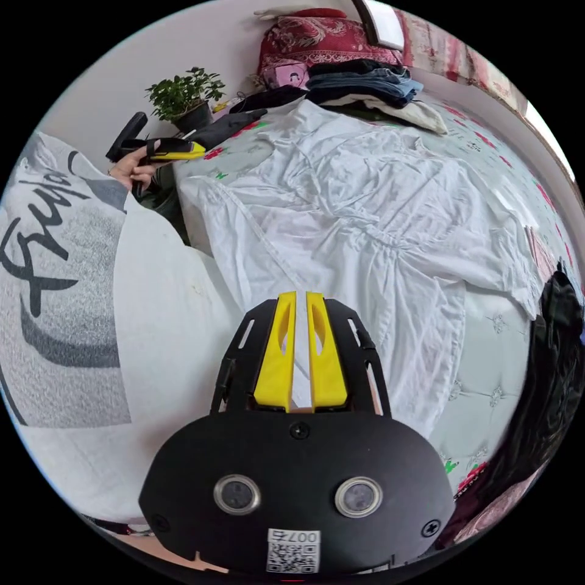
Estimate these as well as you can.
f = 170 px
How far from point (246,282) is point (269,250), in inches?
2.2 inches
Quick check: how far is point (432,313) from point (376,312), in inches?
2.9 inches
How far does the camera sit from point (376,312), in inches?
7.2 inches
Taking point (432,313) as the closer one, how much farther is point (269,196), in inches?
4.5 inches
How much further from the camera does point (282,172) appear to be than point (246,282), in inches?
2.7 inches
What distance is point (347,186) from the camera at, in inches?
9.7 inches
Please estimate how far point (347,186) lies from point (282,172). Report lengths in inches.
5.6 inches
